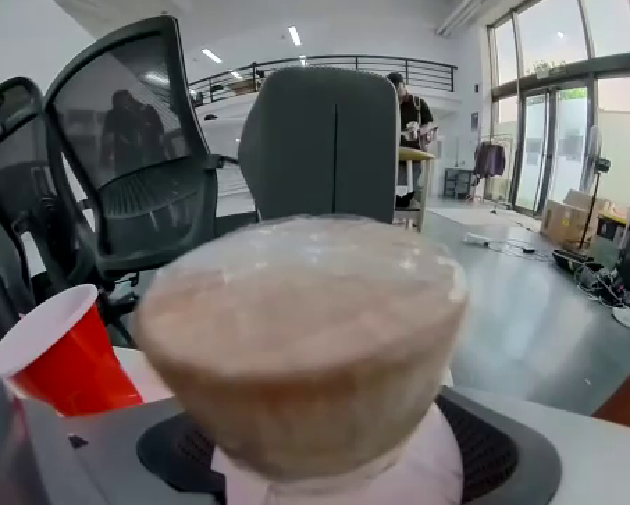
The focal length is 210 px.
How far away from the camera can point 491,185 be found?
3369 millimetres

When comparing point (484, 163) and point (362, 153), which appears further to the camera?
point (484, 163)

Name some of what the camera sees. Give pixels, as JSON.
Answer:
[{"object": "red cup", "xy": [64, 352]}]

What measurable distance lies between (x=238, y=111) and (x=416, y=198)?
5.01m

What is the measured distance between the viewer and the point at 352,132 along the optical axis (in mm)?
463

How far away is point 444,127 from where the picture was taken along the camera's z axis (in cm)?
388.6

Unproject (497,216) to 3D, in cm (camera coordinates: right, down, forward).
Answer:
(268.4, -63.8, 247.5)

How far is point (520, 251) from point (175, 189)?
2271 mm

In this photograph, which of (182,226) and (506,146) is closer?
(182,226)

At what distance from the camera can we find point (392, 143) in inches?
19.34

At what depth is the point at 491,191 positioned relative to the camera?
11.079 feet

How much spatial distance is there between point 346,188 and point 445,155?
16.051 ft

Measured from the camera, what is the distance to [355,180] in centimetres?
52.8

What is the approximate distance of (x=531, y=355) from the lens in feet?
1.58

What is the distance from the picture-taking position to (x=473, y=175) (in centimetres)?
347.9

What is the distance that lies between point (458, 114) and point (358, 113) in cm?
532.6

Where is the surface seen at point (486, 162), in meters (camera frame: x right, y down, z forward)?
(3.094, -1.818, 3.077)

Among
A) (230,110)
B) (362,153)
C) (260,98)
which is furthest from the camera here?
(230,110)
